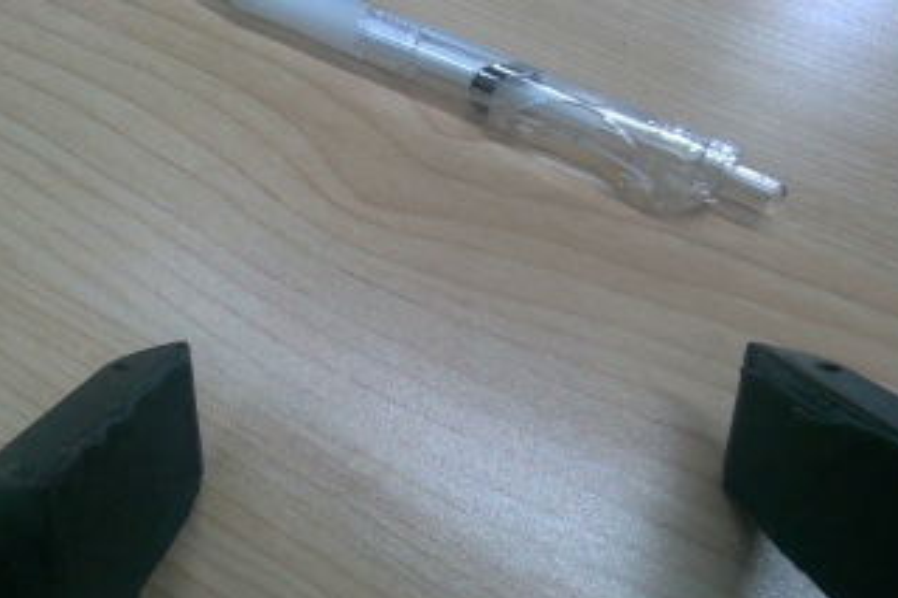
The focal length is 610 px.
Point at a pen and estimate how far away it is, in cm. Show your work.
Position in the image: (674, 172)
Edge pixels: (495, 130), (521, 62)
Size in the image = sqrt((521 - 495)^2 + (130 - 62)^2) = 73 px
True size: about 1.5 cm
Distance = focal length * true size / size in the image = 610 * 1.5 / 73 = 12.5 cm
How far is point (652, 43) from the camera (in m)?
0.149
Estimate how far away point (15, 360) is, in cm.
11.0
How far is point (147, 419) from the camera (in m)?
0.073
